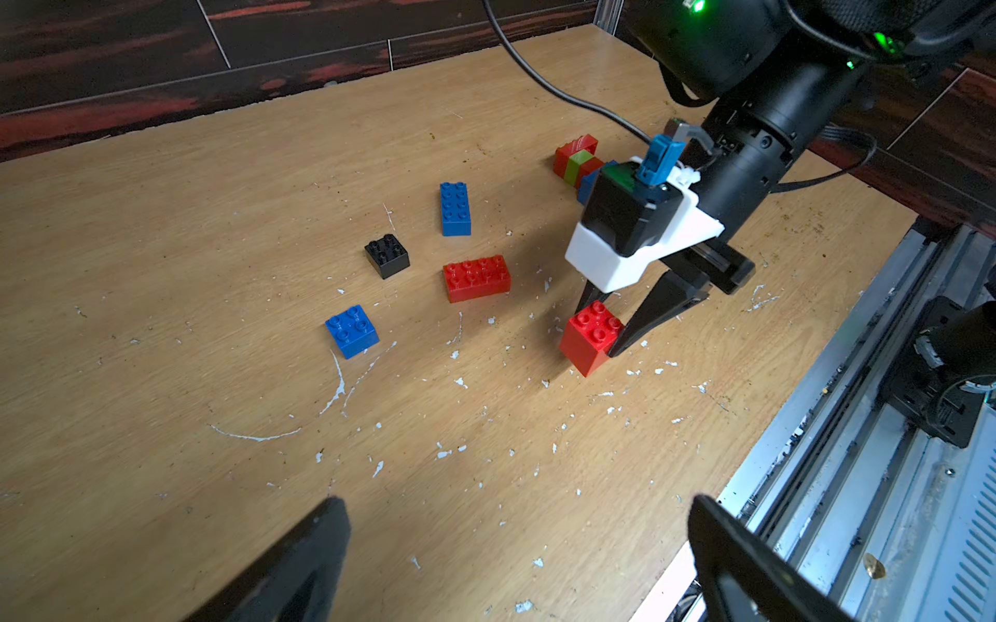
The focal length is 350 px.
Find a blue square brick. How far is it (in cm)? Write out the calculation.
Location: (350, 327)
Edges: (342, 313), (363, 350)
Span in the image = sqrt((363 - 342)**2 + (350 - 313)**2) = 43 px
Real span ~ 3.5 cm
Distance = focal length * real span / span in the image = 350 * 3.5 / 43 = 28.5 cm
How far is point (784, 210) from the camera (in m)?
0.493
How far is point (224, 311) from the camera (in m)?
0.317
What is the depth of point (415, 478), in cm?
26.3
